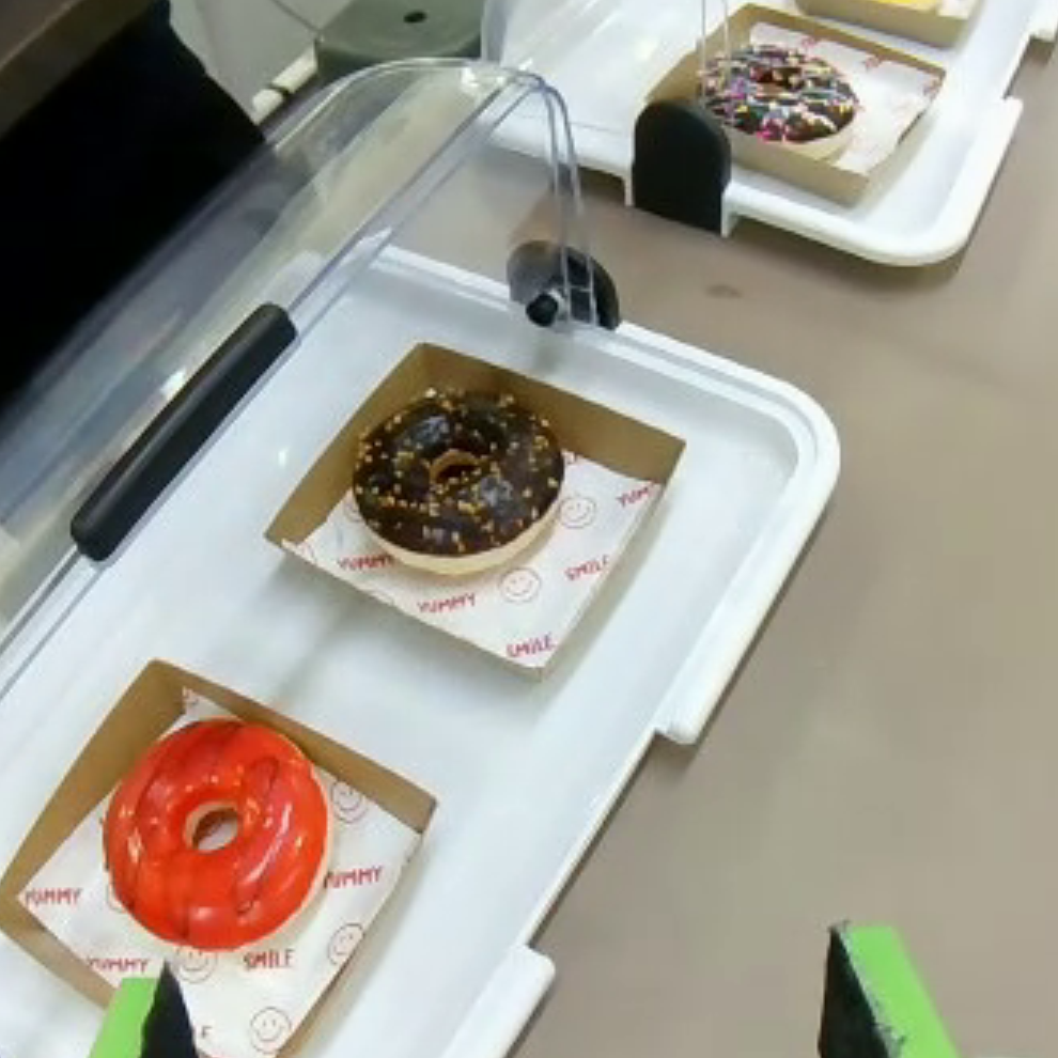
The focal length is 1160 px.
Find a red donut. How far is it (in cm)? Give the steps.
Location: (219, 896)
Opposite edges: (136, 918), (299, 755)
Span in pixels = √((299 − 136)² + (918 − 755)²) = 231 px
Actual span ≈ 8.9 cm
Distance = focal length × actual span ÷ span in pixels = 1160 × 8.9 ÷ 231 = 44.7 cm
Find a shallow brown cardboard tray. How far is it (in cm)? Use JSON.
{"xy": [934, 27], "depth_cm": 64.7}
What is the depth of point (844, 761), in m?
0.450
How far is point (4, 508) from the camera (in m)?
0.342
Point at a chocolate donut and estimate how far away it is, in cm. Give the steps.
Location: (463, 469)
Opposite edges: (354, 482), (562, 482)
Span in pixels = 562 − 354 = 208 px
Actual span ≈ 9.0 cm
Distance = focal length × actual span ÷ span in pixels = 1160 × 9.0 ÷ 208 = 50.2 cm
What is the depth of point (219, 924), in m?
0.411
